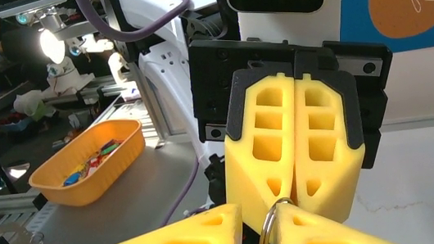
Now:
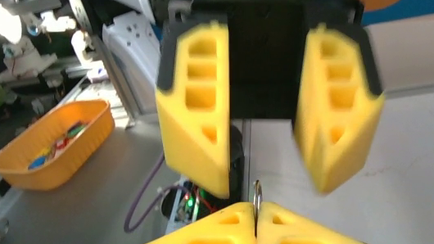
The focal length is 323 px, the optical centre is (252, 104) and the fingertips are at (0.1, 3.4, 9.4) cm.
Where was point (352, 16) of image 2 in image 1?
[380, 66]
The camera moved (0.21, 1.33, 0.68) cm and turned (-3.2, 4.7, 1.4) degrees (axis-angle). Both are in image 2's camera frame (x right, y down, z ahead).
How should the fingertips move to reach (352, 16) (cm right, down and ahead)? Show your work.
Same point in image 1: (380, 66)
Lens distortion: small
Without the rotation = (380, 66) rotated by (3.2, -4.7, -1.4) degrees = (350, 46)
Shift in y = 46 - 16 = 30 px
Pixels from centre = 46 - 104 = -58 px
Depth = (focal length * move down - pixels from centre * move ahead) / shift = (323 * 1.33 - (-58) * 0.68) / 30 = (429.59 - (-39.44)) / 30 = 469.03 / 30 = 15.6 cm
Right of the camera = (x - centre x) * depth / focal length = (352 - 252) * 15.6 / 323 = 4.8 cm
Down from the camera = (y - centre y) * depth / focal length = (16 - 104) * 15.6 / 323 = -4.3 cm
From the fingertips = (right, down, depth) - fingertips = (4.8, -4.3, 15.6) - (0.1, 3.4, 9.4) = (4.7, -7.7, 6.2) cm
Between the fingers? no
